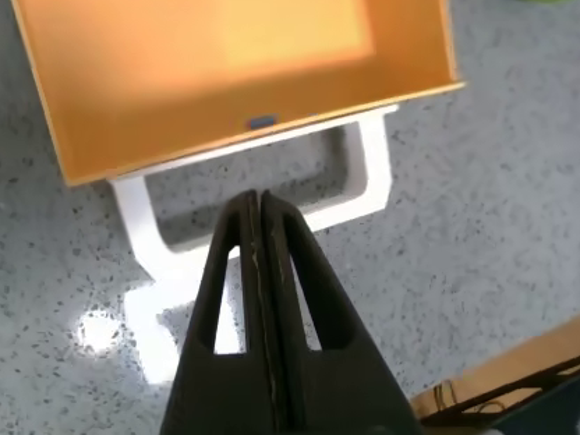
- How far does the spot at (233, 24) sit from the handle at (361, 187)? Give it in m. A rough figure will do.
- 0.11 meters
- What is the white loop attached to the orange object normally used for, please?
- It is normally used as a handle for gripping and pulling or carrying the object.
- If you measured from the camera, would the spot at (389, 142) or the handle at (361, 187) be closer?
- the handle at (361, 187)
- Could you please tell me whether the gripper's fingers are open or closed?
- Closed together
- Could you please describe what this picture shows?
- A dark gripper points towards a white handle on an orange, open-topped box-like object resting on a speckled grey surface.
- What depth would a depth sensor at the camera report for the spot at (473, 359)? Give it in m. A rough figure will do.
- 0.36 meters
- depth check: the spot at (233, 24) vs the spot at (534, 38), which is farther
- the spot at (534, 38)
